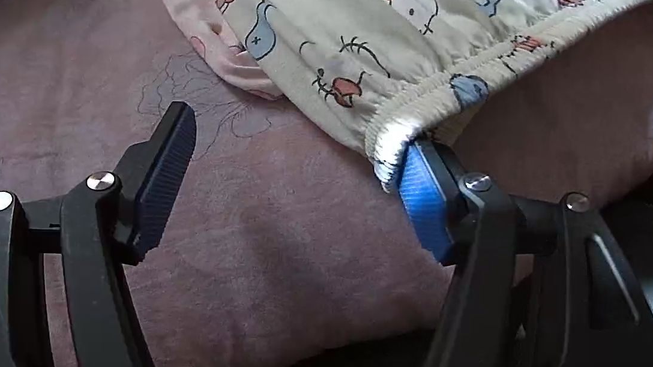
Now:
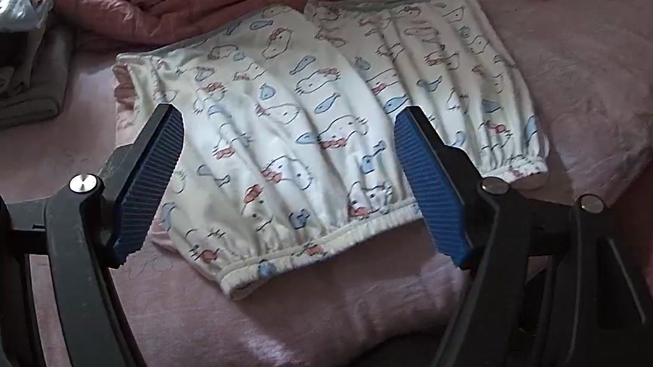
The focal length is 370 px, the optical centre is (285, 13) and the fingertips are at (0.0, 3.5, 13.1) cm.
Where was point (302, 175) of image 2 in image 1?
out of view
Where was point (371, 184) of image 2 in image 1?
out of view
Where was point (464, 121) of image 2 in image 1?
out of view
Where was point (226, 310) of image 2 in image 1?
[386, 200]
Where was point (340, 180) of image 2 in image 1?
out of view
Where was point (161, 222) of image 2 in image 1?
[242, 49]
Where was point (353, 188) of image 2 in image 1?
out of view
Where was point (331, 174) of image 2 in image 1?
out of view
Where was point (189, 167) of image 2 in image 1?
out of view
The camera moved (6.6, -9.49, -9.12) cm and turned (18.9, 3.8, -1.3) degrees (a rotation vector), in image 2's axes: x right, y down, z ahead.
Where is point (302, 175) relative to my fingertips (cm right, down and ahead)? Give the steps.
Match in image 1: out of view, so can't triangulate
Depth ≈ 25.9 cm
Right of the camera ≈ 1.3 cm
Down from the camera ≈ 12.2 cm
From the fingertips = (right, down, depth) − fingertips = (1.3, 12.2, 25.9) − (0.0, 3.5, 13.1) = (1.3, 8.7, 12.8) cm
Between the fingers? no
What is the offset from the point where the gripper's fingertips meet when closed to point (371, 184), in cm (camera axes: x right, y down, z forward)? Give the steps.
Match in image 1: out of view, so can't triangulate
Depth ≈ 23.7 cm
Right of the camera ≈ 6.1 cm
Down from the camera ≈ 12.1 cm
From the fingertips = (right, down, depth) − fingertips = (6.1, 12.1, 23.7) − (0.0, 3.5, 13.1) = (6.1, 8.6, 10.6) cm
Between the fingers? no
